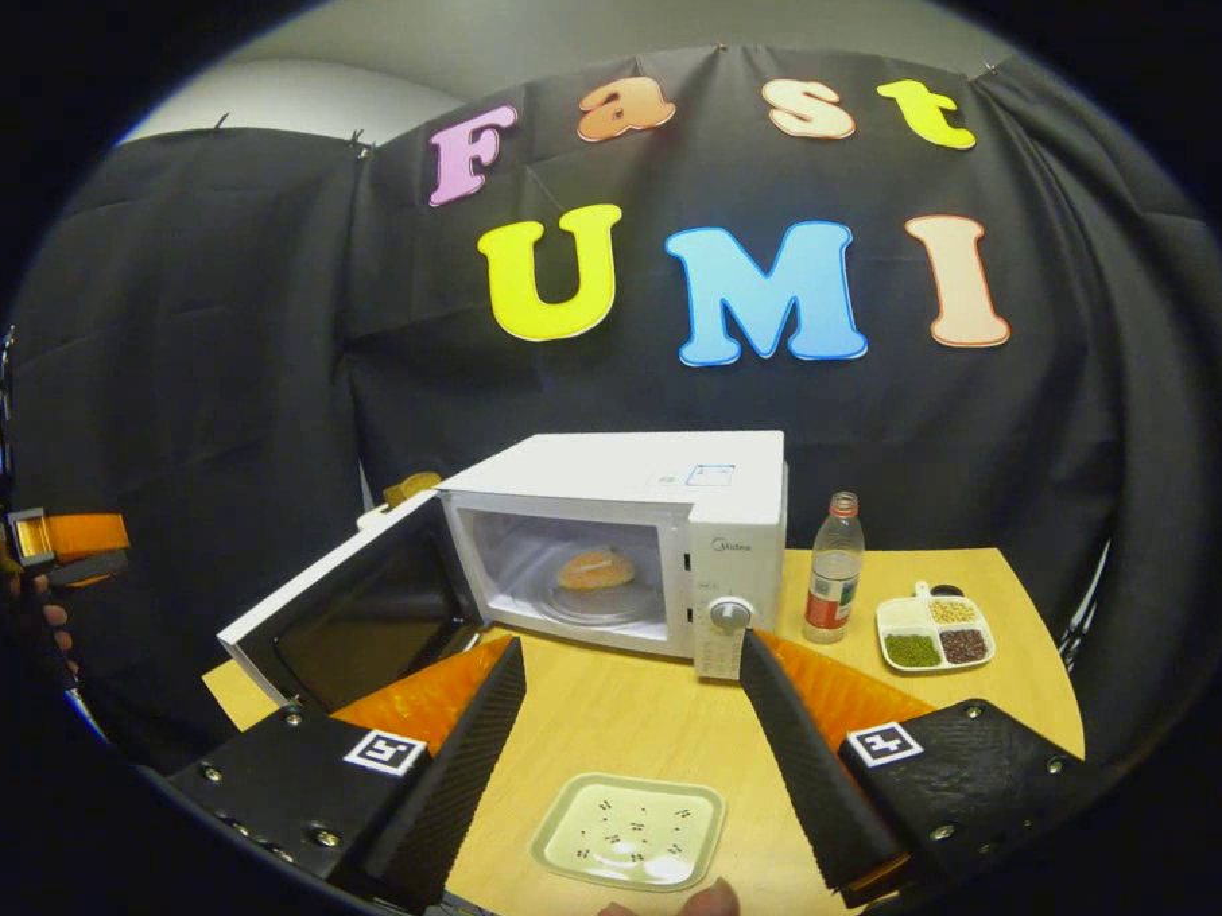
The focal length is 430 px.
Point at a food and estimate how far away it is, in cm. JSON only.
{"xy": [597, 569], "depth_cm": 60.3}
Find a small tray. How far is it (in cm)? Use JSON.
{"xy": [926, 616], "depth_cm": 43.0}
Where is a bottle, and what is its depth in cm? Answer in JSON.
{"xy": [835, 558], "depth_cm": 42.9}
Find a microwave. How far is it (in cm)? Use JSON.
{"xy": [662, 501], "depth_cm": 39.6}
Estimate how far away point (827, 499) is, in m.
0.71
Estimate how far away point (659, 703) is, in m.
0.41
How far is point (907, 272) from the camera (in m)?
0.56
